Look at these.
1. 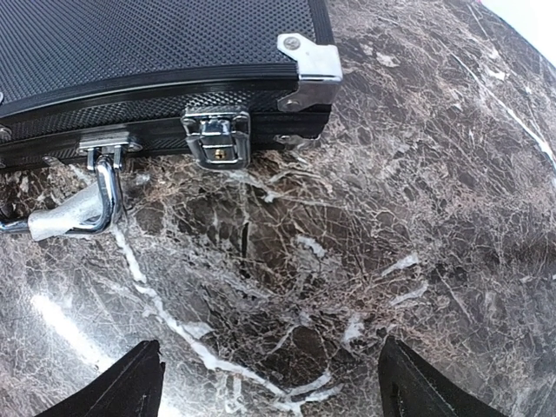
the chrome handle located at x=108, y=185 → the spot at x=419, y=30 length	23.1 centimetres.
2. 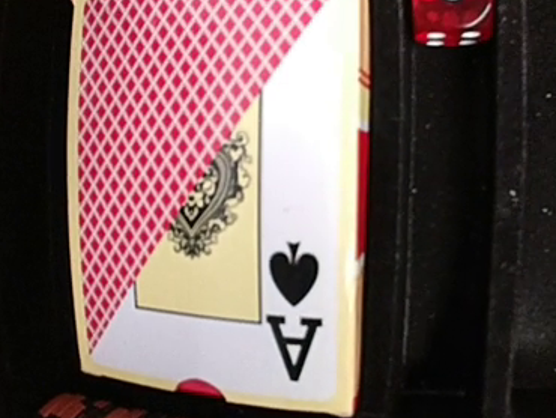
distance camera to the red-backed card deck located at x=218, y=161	9.7 centimetres.
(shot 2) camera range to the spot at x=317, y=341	9.5 centimetres.
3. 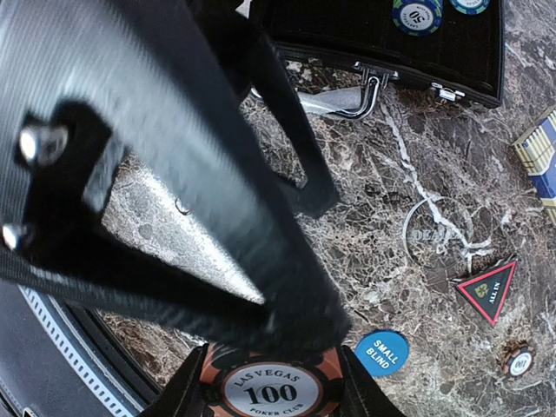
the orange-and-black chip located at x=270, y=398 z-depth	6.5 centimetres.
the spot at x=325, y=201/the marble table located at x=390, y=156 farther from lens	The marble table located at x=390, y=156.
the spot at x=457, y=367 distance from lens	21.6 centimetres.
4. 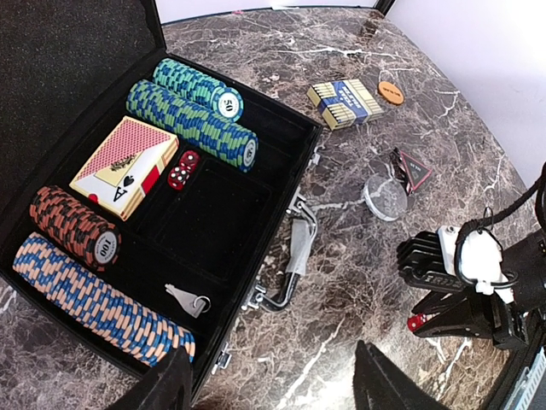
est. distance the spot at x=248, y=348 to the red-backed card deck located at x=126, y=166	19.0 centimetres.
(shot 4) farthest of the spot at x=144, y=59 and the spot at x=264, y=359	The spot at x=144, y=59.
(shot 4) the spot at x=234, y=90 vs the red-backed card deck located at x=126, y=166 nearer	The red-backed card deck located at x=126, y=166.
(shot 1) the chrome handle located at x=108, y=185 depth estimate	12.4 centimetres.
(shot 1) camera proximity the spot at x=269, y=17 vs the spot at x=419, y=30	The spot at x=269, y=17.
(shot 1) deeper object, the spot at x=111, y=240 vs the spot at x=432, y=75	The spot at x=432, y=75.
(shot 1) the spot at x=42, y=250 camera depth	13.6 centimetres.
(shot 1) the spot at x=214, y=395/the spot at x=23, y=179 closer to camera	The spot at x=214, y=395.
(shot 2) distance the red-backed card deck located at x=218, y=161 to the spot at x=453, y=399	7.1 centimetres.
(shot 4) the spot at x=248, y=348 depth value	23.3 centimetres.
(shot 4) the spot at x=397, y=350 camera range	26.2 centimetres.
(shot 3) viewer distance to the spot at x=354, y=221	22.8 centimetres.
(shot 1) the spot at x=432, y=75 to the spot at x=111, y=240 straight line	22.2 centimetres.
